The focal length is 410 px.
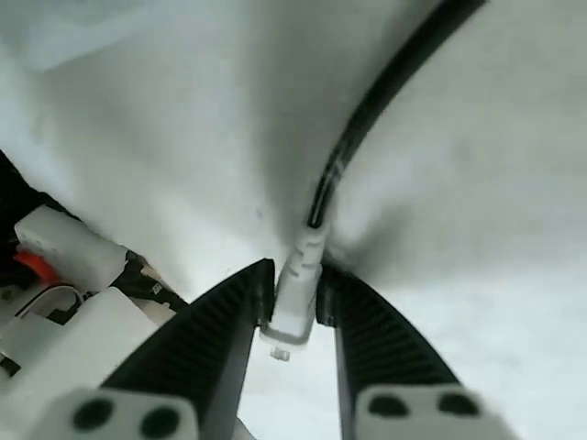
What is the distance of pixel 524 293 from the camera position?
9.1 centimetres

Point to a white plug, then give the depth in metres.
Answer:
(295, 297), 0.118 metres

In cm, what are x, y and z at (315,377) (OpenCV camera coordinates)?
(0.5, 6.6, 17.4)

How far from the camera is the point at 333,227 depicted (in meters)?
0.107

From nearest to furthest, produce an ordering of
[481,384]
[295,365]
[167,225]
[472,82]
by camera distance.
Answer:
[472,82] → [481,384] → [167,225] → [295,365]

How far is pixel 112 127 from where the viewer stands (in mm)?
124

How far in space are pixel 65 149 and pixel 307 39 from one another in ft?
0.362

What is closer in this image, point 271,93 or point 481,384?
point 271,93

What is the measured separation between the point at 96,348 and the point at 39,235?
0.185 ft

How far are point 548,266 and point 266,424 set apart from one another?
222mm

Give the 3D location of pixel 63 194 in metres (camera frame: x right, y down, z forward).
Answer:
(-0.098, -0.010, 0.170)

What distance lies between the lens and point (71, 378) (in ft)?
0.542

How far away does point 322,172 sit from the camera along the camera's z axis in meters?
0.096

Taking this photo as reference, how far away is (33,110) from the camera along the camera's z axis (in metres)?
0.139

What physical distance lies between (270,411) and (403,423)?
184 millimetres

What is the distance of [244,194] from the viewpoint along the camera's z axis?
0.377 feet

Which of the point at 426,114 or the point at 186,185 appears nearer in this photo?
the point at 426,114

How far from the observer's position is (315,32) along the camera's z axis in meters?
0.074
